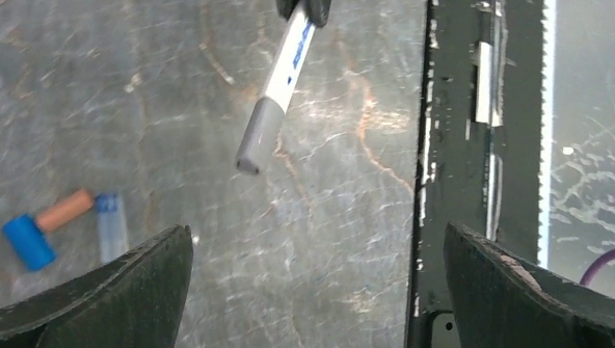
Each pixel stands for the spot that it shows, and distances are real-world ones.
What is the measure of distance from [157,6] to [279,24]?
8.3 centimetres

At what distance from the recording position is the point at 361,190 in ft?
1.10

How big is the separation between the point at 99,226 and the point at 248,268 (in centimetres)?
9.7

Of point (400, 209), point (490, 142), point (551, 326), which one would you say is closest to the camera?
point (551, 326)

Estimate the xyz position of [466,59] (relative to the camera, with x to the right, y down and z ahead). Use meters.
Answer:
(0.133, -0.095, 0.371)

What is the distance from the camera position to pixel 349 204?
1.086 ft

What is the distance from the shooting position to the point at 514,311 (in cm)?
9.2

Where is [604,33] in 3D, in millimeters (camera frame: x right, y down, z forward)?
(283, -134, 417)

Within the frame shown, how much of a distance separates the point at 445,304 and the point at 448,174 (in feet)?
0.34

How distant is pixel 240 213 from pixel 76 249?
0.335 ft

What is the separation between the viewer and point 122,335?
0.319 feet

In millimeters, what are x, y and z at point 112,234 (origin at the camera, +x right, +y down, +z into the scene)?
(-118, 37, 276)

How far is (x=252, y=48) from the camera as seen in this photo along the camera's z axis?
0.32 meters

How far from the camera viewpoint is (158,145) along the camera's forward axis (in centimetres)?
29.5

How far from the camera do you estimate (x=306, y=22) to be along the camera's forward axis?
0.662ft

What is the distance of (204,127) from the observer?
11.99 inches

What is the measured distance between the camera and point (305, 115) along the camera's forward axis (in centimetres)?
32.6

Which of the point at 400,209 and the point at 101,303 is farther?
the point at 400,209

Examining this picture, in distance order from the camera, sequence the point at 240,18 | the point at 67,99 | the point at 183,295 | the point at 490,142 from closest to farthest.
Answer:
the point at 183,295 → the point at 67,99 → the point at 240,18 → the point at 490,142

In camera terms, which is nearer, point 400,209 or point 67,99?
point 67,99

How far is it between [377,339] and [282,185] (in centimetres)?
13.5

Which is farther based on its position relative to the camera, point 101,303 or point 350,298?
point 350,298
